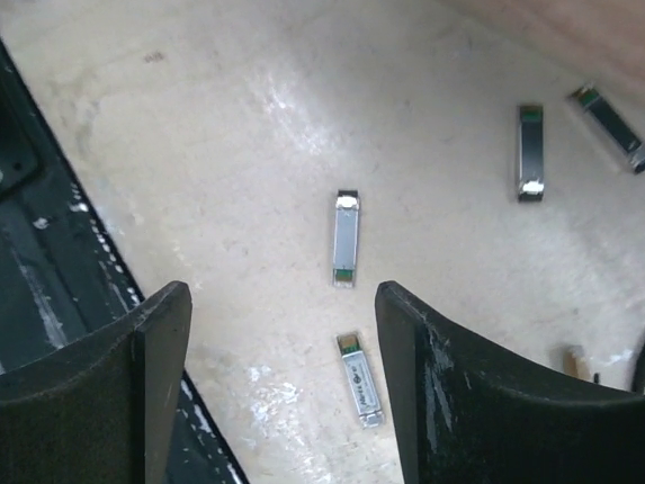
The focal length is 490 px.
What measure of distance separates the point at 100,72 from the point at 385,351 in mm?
307

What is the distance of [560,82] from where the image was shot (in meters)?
0.303

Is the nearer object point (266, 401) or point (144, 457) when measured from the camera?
point (144, 457)

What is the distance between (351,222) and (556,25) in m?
0.167

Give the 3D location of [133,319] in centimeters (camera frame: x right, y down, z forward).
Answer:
(-4.3, 1.8, 10.9)

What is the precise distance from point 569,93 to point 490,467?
0.956 feet

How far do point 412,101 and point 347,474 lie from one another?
0.235m

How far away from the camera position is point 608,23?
0.960 ft

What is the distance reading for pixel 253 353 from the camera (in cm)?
31.1

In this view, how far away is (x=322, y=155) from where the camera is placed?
315mm

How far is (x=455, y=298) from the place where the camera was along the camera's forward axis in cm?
30.1

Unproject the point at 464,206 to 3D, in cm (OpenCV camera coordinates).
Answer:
(8.6, -2.2, 30.4)

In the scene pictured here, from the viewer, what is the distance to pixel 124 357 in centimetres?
9.0

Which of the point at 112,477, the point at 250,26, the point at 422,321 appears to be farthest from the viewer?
the point at 250,26

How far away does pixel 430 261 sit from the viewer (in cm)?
30.4

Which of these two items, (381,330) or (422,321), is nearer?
(422,321)

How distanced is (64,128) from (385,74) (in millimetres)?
227

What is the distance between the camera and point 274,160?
12.53 inches

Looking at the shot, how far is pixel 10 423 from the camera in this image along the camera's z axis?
49mm

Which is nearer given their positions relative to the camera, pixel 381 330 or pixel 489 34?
pixel 381 330

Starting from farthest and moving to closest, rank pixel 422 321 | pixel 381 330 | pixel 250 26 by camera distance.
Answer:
pixel 250 26 → pixel 381 330 → pixel 422 321

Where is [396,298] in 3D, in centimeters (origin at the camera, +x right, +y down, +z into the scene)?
(1.9, 1.5, 13.2)

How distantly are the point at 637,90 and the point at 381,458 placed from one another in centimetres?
26.2
